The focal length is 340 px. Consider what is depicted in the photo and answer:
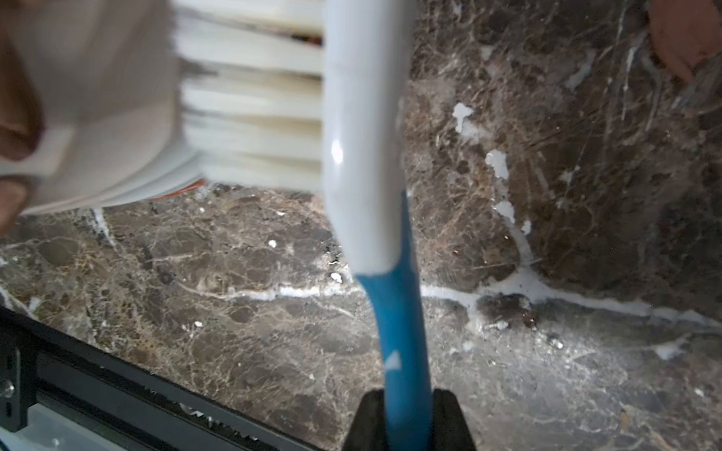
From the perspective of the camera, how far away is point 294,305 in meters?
0.19

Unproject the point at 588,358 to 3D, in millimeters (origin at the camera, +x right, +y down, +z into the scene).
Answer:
(96, 52, 135)

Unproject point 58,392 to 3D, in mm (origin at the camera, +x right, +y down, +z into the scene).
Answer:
(-213, 110, 278)

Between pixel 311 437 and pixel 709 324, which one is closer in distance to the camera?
pixel 709 324

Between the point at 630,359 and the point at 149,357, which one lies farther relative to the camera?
the point at 149,357

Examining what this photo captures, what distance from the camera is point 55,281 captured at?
0.849ft

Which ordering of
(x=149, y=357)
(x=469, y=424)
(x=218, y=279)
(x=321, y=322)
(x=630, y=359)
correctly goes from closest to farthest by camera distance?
(x=630, y=359)
(x=469, y=424)
(x=321, y=322)
(x=218, y=279)
(x=149, y=357)

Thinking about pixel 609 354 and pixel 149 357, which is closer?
pixel 609 354

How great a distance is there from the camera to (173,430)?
0.23 meters

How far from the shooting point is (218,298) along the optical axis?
20.8cm

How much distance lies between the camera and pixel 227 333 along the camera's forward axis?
20.9 centimetres

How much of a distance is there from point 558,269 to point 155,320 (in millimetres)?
229

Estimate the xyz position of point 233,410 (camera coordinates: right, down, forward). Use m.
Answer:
(-0.073, 0.101, 0.217)

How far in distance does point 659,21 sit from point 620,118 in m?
0.03

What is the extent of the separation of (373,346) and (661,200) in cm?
13.8

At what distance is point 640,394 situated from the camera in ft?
0.42

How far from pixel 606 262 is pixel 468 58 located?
97 mm

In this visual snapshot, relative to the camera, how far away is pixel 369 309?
17.2cm

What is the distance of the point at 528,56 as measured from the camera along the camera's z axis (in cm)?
12.9

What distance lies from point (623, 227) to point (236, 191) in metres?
0.18

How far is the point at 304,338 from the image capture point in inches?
7.43

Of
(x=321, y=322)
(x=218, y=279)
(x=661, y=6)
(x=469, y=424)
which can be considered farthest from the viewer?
(x=218, y=279)

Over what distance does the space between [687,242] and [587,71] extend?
0.07 m
